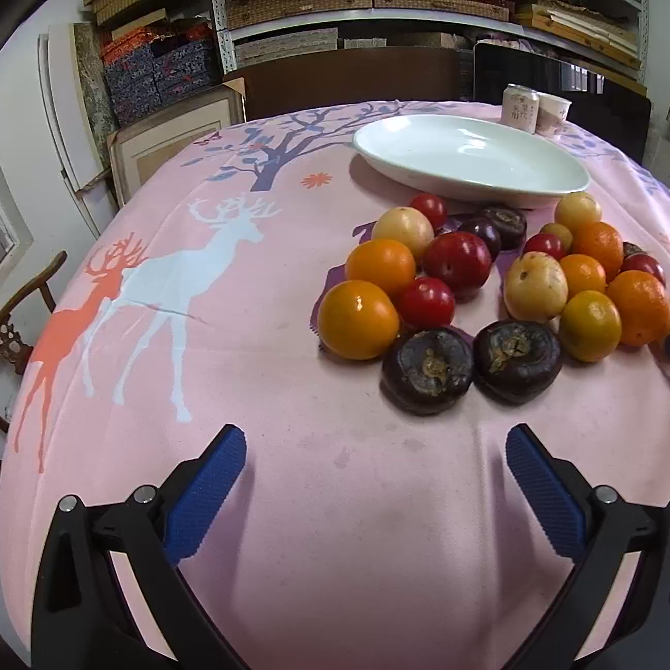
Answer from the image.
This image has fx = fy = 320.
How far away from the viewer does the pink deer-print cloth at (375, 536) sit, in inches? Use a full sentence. The estimated depth of the pink deer-print cloth at (375, 536) from the camera is 4.2 in.
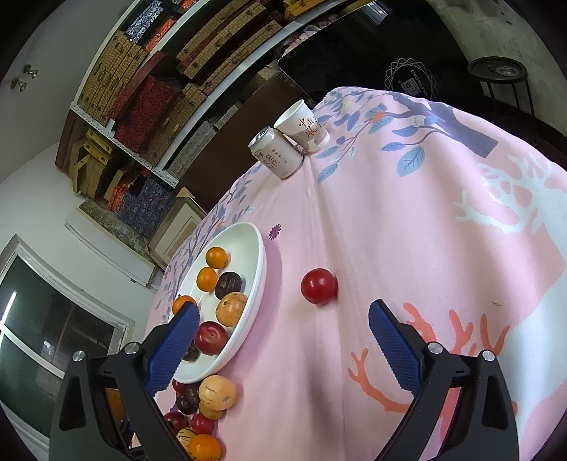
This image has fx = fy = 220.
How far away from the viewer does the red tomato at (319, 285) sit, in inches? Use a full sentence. The estimated depth of the red tomato at (319, 285) from the camera is 6.7 in.
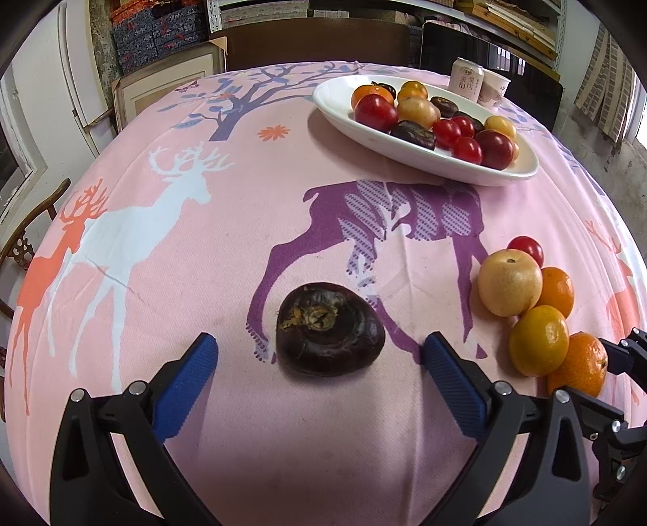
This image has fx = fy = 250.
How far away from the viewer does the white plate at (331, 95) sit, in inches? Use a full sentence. The estimated depth of the white plate at (331, 95) from the camera is 9.1 in.
